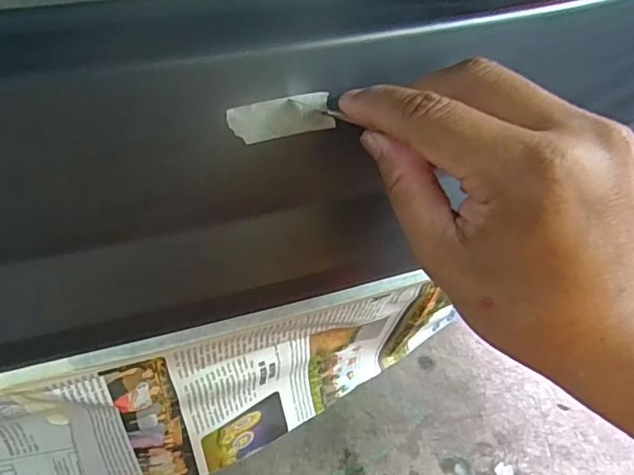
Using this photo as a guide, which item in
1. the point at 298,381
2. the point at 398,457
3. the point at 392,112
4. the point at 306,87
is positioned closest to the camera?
the point at 392,112

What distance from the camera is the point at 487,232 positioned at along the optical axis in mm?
191

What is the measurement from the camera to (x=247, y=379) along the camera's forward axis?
1.150 ft

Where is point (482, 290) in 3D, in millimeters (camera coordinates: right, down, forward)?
(62, 20, 202)

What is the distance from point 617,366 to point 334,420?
812mm

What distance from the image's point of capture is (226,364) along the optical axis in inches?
13.22

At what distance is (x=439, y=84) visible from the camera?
0.21 meters

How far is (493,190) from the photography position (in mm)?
182

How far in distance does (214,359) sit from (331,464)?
641 mm

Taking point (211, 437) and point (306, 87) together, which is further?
point (211, 437)

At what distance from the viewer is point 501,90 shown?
0.20m

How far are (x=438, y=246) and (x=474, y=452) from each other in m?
0.81

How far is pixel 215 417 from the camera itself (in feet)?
1.15

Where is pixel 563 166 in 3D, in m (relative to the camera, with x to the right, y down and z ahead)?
(0.077, -0.022, 0.170)

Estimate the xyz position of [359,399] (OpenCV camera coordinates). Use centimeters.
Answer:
(7.9, 30.5, 98.6)

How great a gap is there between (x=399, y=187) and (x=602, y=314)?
8.8cm

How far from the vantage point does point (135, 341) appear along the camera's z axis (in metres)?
0.27

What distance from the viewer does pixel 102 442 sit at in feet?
1.07

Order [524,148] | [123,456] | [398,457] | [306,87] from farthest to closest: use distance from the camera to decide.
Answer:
[398,457] > [123,456] > [306,87] > [524,148]

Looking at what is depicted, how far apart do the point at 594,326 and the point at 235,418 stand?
0.812ft

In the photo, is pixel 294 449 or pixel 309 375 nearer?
pixel 309 375

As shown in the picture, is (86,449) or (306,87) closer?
(306,87)

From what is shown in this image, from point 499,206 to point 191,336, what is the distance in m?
0.18
